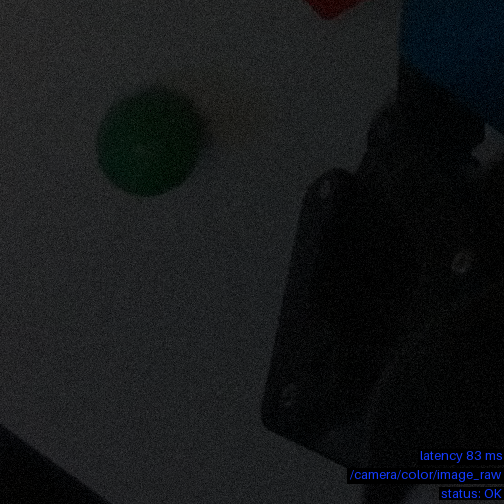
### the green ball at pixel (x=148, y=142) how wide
Around 42 mm

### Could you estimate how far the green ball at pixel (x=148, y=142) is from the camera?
Around 444 mm

